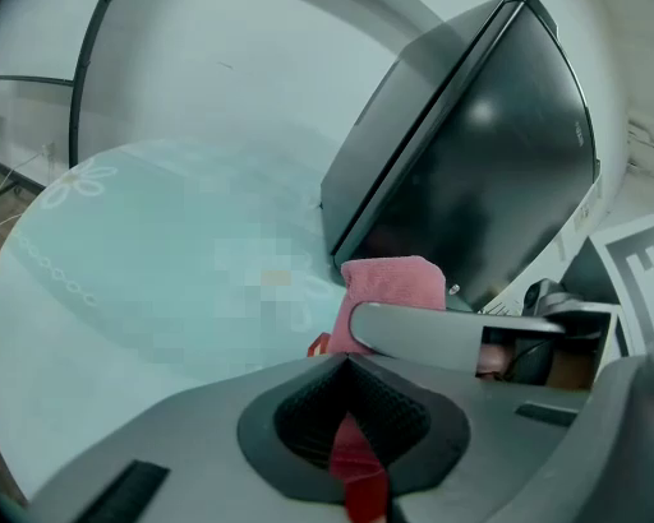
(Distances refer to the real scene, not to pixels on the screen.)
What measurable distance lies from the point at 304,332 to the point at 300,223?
22.0cm

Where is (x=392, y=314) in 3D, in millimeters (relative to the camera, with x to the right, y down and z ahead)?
(32, 27, 90)

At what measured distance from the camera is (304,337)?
7.64 inches

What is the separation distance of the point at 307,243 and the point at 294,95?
1.908ft

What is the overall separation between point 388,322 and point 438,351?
0.091 feet

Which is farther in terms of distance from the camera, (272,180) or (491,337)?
(272,180)

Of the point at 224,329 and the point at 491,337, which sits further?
the point at 224,329

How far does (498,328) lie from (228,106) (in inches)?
33.56

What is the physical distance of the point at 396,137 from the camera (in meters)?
0.192

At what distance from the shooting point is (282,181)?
0.472 metres

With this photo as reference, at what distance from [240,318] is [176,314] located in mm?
58

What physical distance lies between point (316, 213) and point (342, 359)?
36.2cm

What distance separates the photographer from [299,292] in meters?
0.237

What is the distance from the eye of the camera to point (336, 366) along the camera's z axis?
0.311ft

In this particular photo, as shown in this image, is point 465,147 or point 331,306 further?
point 331,306

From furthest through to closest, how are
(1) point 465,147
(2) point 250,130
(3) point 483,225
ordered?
1. (2) point 250,130
2. (3) point 483,225
3. (1) point 465,147

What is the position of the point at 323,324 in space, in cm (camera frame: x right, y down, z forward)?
(-0.4, 7.3, 21.8)

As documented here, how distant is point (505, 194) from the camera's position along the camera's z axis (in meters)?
0.183

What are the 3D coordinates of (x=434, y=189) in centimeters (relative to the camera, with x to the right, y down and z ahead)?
(11.8, -8.0, 18.4)

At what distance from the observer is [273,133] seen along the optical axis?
1.991 feet

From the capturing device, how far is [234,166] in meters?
0.414

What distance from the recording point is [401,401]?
0.196 ft

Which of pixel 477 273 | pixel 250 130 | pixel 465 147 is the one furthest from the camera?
pixel 250 130
